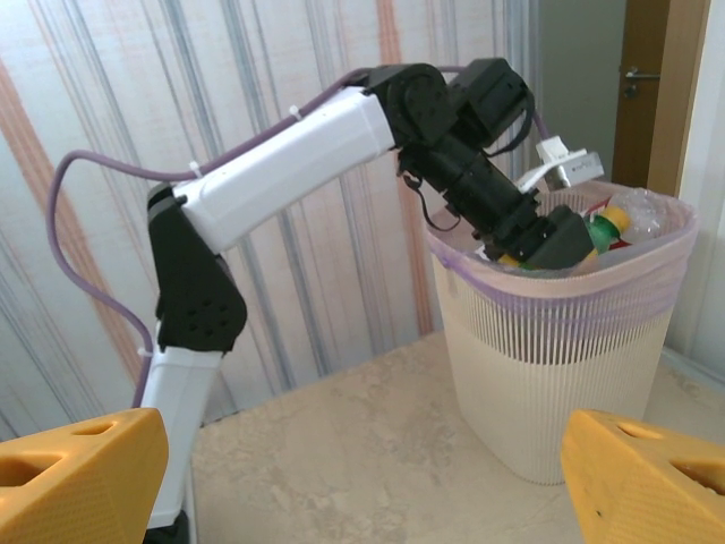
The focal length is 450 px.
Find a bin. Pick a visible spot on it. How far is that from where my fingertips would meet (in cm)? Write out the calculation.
Where the fingertips would meet: at (363, 430), depth ≈ 9.4 cm
Bin: at (547, 345), depth ≈ 43.3 cm
Ahead = object depth - fingertip depth = 43.3 - 9.4 = 33.9 cm
Right of the fingertips ≈ 18.2 cm
Down from the fingertips ≈ 4.0 cm
Total distance = √(ahead² + right² + down²) = √(33.9² + 18.2² + 4.0²) = 38.7 cm
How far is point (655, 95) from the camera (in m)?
1.736
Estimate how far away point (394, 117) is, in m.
0.367
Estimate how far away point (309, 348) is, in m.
0.839
